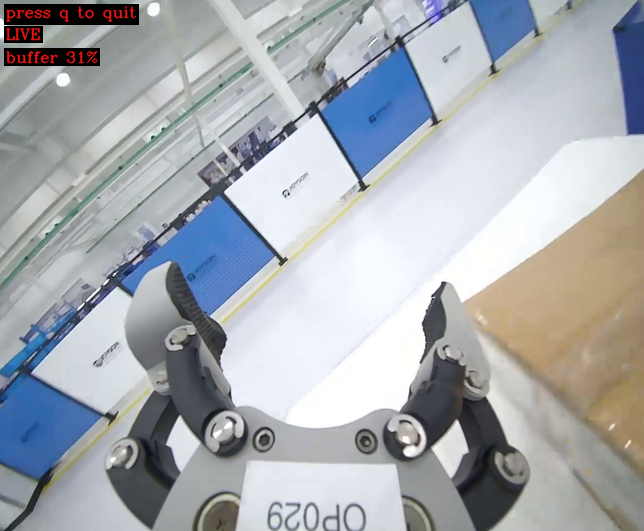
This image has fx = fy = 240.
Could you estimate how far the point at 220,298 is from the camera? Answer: 2.77 m.
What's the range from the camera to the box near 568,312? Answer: 0.20 m.
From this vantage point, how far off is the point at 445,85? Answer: 3.21 m.
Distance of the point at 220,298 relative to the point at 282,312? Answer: 1.08 m.
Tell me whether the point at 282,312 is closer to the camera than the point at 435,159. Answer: Yes.
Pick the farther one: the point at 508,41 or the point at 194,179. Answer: The point at 194,179.
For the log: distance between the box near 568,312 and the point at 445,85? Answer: 4.11 m.
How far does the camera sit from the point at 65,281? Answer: 6.34 m.
